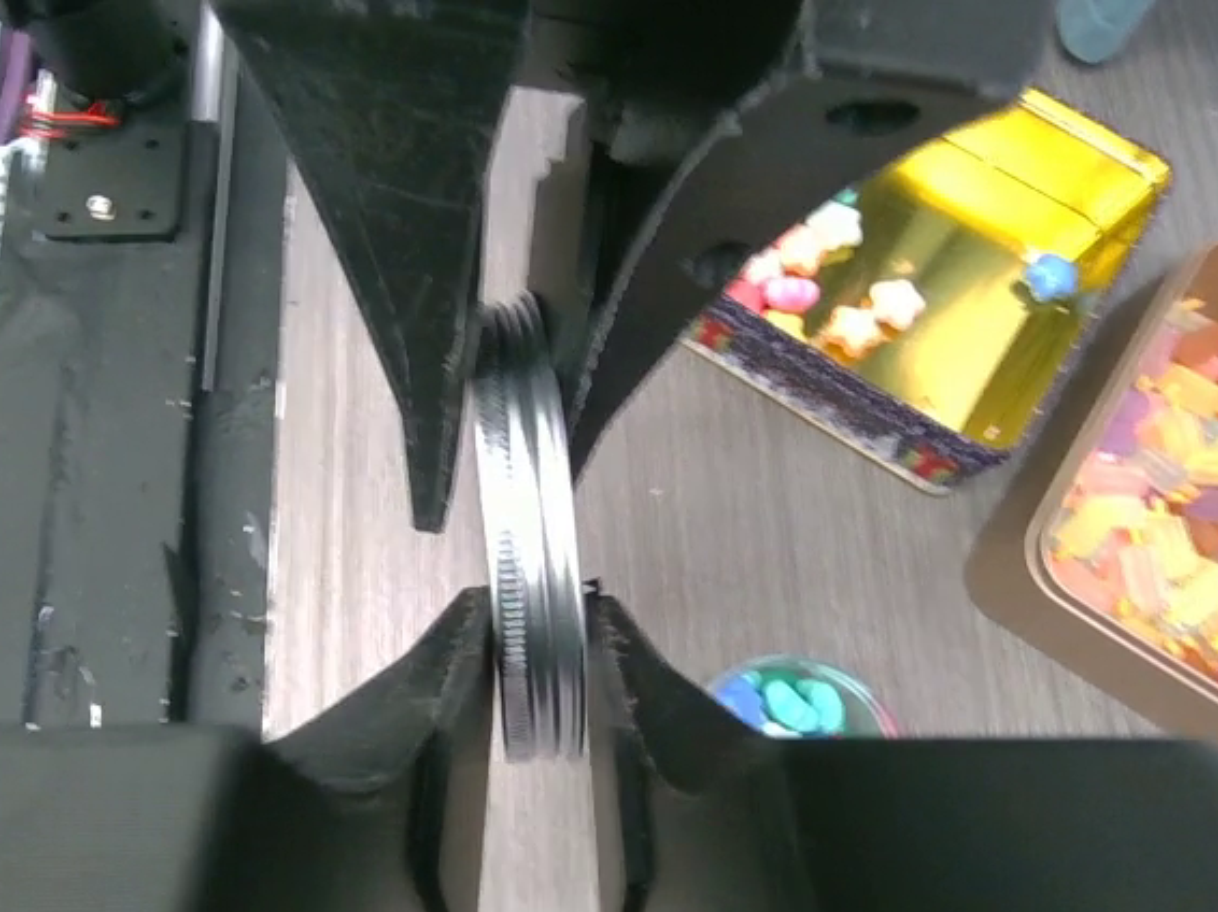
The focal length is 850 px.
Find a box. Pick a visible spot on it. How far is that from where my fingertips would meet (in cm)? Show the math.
Where the fingertips would meet: at (540, 617), depth: about 14.9 cm
Box: at (1029, 192), depth: about 39.8 cm
Forward = object depth - fingertip depth = 39.8 - 14.9 = 24.9 cm
Right of the fingertips: about 22.9 cm
Down from the fingertips: about -17.2 cm
Total distance = sqrt(forward^2 + right^2 + down^2) = sqrt(24.9^2 + 22.9^2 + (-17.2)^2) = 38.0 cm
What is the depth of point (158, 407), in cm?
39.4
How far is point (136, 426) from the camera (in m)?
0.39
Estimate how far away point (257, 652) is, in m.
0.38
